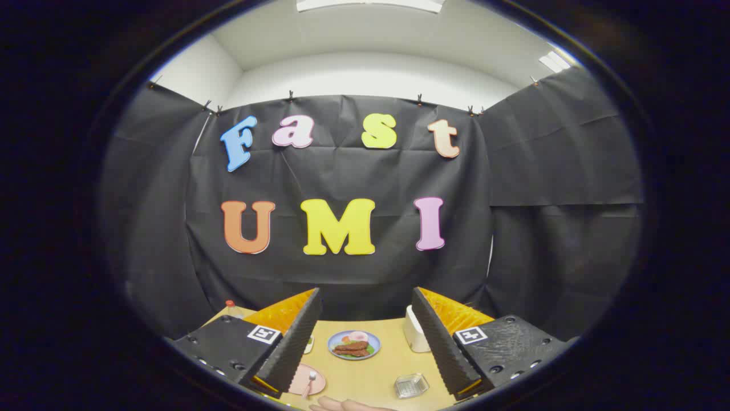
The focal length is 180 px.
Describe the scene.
A fisheye view shows two gripper jaws reaching over a light wooden table with a plate of food and a few other items on it. Dark fabric hangs around the table, with colourful letters on it. Part of a hand is visible at the bottom edge.
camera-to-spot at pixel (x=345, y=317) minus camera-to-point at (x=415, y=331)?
The depth of the spot at pixel (x=345, y=317) minus the depth of the point at (x=415, y=331) comes out to 12.5 inches.
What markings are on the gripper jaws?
Each has a square black-and-white marker on it.
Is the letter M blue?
No, the letter M is yellow.
